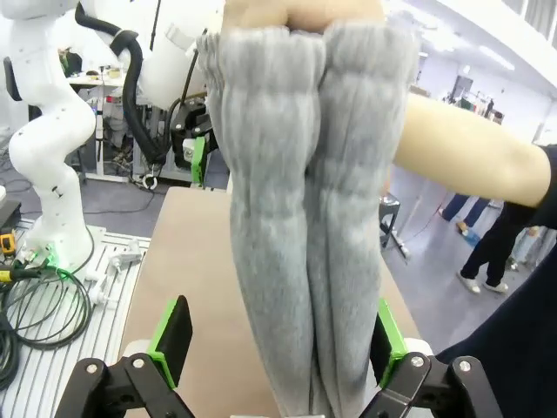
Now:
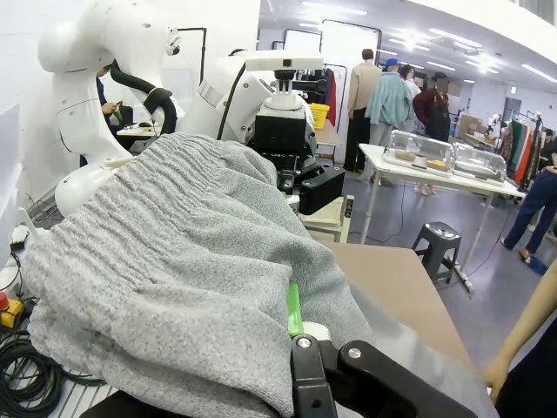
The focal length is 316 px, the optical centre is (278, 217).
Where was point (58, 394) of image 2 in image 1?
[17, 362]
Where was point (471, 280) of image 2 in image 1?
[407, 247]
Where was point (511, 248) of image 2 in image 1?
[449, 220]
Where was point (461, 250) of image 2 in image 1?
[400, 217]
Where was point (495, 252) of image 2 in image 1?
[433, 222]
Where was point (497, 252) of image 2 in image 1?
[435, 222]
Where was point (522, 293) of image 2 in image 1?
[457, 263]
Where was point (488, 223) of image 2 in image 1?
[429, 193]
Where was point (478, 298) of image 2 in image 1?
[413, 264]
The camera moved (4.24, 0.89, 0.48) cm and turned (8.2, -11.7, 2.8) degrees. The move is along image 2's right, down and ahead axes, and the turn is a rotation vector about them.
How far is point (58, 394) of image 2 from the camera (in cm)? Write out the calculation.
Match in image 1: (17, 362)
Lens distortion: too large to triangulate
Estimated depth ~ 47.6 cm
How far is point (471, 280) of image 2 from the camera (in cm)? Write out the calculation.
Match in image 1: (407, 247)
Lens distortion: too large to triangulate
Estimated depth ~ 222.7 cm
